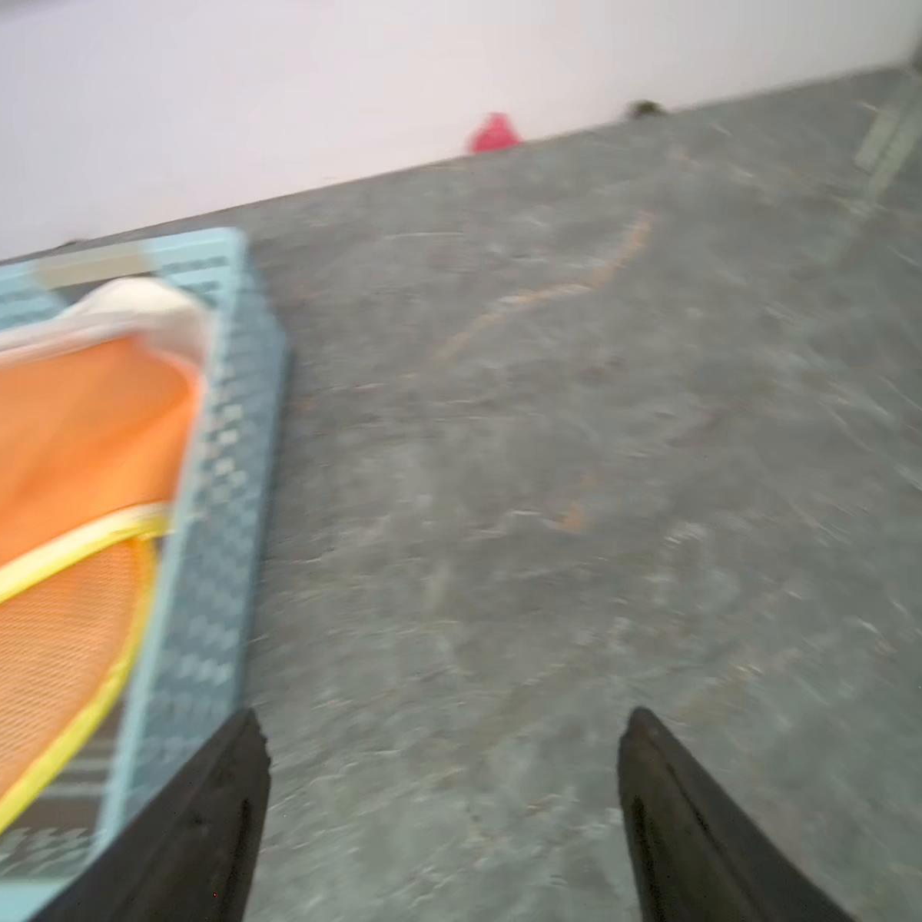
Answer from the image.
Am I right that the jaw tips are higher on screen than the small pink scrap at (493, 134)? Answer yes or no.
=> no
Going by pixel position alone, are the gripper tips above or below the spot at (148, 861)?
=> above
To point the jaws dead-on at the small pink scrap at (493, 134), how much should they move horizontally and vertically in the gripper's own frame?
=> 4.1 centimeters right, then 11.3 centimeters up
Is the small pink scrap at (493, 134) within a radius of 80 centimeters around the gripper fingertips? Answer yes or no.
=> yes
